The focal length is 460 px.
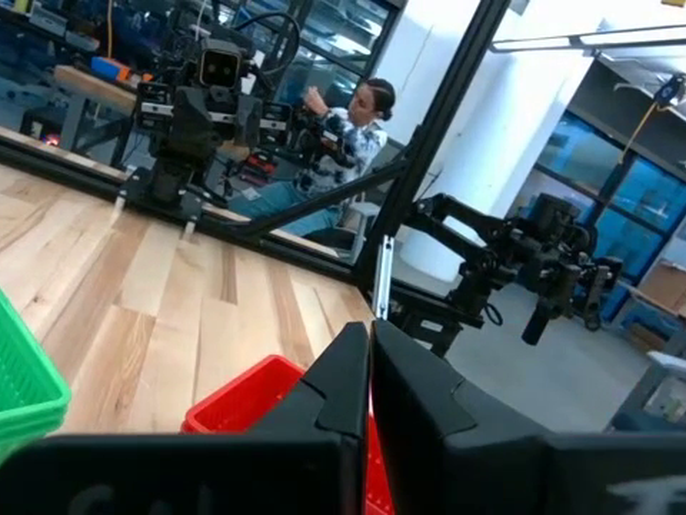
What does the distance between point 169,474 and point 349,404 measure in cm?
3.5

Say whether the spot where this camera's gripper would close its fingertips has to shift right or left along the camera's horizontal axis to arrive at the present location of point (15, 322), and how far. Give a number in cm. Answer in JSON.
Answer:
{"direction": "left", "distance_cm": 19.1}

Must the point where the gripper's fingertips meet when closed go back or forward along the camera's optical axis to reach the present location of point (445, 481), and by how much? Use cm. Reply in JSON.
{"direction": "back", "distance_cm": 5.1}

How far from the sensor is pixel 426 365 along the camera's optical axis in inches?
3.17

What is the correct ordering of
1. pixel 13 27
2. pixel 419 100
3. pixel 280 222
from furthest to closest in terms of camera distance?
1. pixel 419 100
2. pixel 13 27
3. pixel 280 222

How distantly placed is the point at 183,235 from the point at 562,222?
63.4 centimetres

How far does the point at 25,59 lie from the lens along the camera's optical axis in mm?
3330

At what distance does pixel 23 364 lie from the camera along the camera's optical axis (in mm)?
242

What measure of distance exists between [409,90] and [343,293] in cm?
384.7

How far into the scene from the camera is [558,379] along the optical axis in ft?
11.01

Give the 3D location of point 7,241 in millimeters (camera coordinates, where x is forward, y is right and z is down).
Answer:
(459, -345, -17)

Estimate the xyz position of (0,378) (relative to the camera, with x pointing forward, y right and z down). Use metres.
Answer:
(0.255, -0.197, 0.069)

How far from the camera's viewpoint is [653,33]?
2064 mm

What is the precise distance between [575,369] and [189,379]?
3.98m

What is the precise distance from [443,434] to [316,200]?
2.393 ft

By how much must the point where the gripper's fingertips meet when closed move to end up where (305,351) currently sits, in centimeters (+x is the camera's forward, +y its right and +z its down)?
(42.5, -5.0, 8.8)

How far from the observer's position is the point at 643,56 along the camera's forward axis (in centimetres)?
394.7

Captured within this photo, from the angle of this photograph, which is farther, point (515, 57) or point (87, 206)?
point (515, 57)

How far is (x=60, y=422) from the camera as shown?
0.22 meters

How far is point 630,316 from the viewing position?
4.61 metres

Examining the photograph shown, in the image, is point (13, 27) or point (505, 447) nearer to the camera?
point (505, 447)

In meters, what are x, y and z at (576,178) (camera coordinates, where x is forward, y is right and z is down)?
(4.490, 2.222, -0.755)

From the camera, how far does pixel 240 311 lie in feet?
1.81

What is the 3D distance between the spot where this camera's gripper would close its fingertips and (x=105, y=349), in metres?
0.34

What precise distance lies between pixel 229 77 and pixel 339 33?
148.88 inches

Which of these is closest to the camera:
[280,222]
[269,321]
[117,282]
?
[117,282]

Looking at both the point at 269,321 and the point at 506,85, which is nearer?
the point at 269,321
